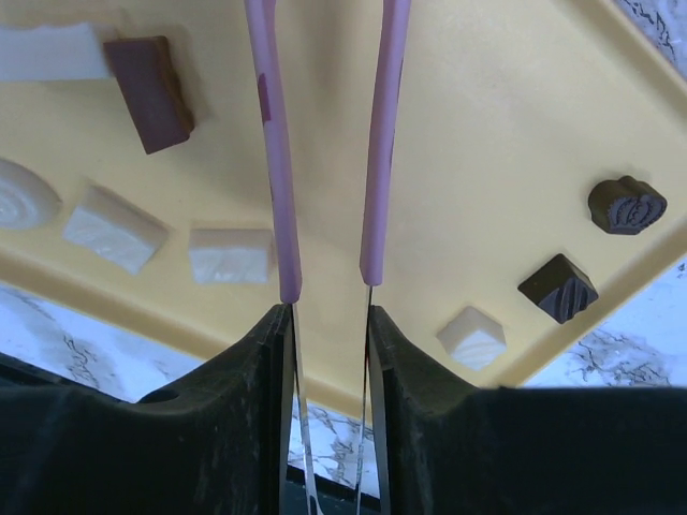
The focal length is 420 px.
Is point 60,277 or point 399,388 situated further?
point 60,277

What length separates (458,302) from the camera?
218 mm

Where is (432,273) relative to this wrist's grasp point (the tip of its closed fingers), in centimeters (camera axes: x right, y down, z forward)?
(4.8, -1.3, 5.8)

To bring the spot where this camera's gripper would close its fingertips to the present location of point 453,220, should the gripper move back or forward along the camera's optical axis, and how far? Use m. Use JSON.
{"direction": "forward", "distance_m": 0.042}

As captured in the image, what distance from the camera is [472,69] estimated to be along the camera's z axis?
156 millimetres

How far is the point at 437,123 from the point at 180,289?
14.0 cm

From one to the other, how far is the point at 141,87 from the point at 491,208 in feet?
0.479

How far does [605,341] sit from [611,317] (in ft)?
0.064

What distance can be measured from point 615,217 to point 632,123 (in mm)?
38

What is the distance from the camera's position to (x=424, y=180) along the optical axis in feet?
0.590

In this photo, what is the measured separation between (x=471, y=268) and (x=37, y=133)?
194 millimetres

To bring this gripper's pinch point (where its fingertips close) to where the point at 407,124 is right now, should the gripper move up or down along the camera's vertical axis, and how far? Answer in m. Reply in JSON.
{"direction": "up", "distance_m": 0.073}

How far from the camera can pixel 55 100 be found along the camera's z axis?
153 mm

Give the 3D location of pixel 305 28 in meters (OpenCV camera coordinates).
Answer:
(-0.014, -0.081, 0.146)

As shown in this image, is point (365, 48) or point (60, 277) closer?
point (365, 48)

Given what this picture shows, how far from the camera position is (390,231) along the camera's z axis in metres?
0.193

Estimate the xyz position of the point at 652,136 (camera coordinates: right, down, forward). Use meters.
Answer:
(0.128, -0.052, 0.174)

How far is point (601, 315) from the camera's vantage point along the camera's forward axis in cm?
21.5

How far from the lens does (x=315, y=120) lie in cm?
16.3

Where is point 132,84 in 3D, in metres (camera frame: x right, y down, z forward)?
(-0.069, -0.057, 0.134)

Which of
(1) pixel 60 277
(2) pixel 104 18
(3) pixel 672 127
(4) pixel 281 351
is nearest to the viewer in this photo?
(4) pixel 281 351

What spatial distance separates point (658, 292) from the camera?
22.6cm

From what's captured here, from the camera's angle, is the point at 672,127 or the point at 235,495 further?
the point at 672,127

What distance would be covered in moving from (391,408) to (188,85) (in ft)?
0.456

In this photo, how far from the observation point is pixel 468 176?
180mm

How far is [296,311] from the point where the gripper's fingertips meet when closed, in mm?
70

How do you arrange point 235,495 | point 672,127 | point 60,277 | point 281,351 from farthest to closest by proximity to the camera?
point 60,277
point 672,127
point 281,351
point 235,495
